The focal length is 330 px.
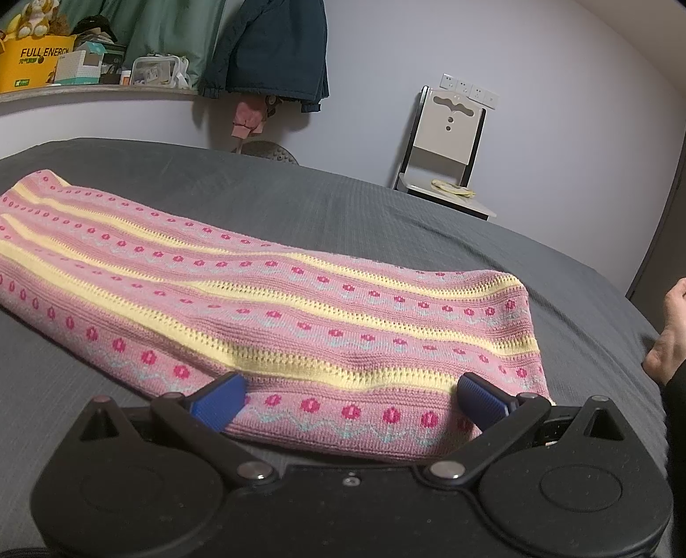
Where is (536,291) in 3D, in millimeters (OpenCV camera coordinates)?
(265, 13, 397)

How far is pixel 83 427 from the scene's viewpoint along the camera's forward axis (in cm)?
6.0

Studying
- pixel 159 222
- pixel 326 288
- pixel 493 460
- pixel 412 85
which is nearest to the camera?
pixel 493 460

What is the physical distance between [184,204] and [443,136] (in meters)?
1.490

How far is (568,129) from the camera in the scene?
1.450m

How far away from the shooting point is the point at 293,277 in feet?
0.622

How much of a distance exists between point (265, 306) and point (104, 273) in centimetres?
10.6

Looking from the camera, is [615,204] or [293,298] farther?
[615,204]

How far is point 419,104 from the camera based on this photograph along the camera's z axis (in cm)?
149.5

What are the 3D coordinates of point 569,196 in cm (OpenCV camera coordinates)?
(136.2, -52.6, 161.5)

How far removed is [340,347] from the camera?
0.151 meters

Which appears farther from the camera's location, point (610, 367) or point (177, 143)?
point (177, 143)

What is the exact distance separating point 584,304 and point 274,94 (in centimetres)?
130.4

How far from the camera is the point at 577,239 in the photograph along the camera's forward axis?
172.2 cm

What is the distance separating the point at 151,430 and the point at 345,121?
1711 millimetres

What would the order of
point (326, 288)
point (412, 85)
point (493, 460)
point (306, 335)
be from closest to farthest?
1. point (493, 460)
2. point (306, 335)
3. point (326, 288)
4. point (412, 85)

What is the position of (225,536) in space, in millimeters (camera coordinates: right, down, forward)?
(-19, 40, 38)

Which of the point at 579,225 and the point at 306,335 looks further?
the point at 579,225

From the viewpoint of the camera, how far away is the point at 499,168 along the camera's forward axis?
1.600 m

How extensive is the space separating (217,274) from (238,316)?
4.7 centimetres

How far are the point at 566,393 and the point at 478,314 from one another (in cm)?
11.4

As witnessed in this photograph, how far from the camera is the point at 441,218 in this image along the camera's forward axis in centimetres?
58.5

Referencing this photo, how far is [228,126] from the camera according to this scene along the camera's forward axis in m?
1.463
